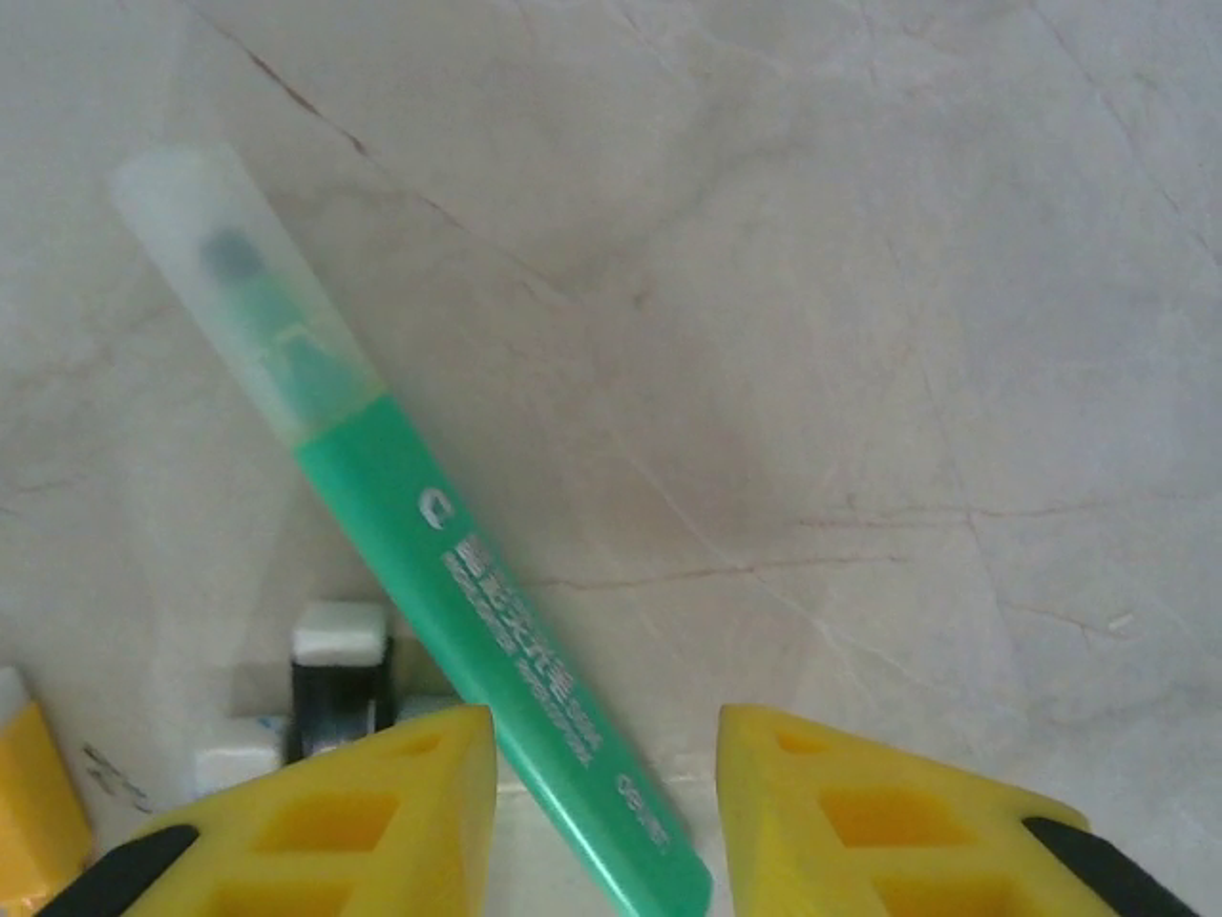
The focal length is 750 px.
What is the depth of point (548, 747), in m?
0.104
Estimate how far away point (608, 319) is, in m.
0.106
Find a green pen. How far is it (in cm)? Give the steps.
Position in the image: (478, 612)
Endpoints: (371, 570), (465, 505)
Apparent span = sqrt((465 - 371)^2 + (570 - 505)^2) = 114 px
Physical span: about 1.5 cm
Depth = focal length * physical span / apparent span = 750 * 1.5 / 114 = 9.9 cm
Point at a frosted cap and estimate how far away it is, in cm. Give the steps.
Position in the image: (239, 287)
Endpoints: (155, 149), (334, 422)
Apparent span = sqrt((334 - 155)^2 + (422 - 149)^2) = 326 px
Physical span: about 4.2 cm
Depth = focal length * physical span / apparent span = 750 * 4.2 / 326 = 9.7 cm
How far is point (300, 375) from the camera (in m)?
0.097
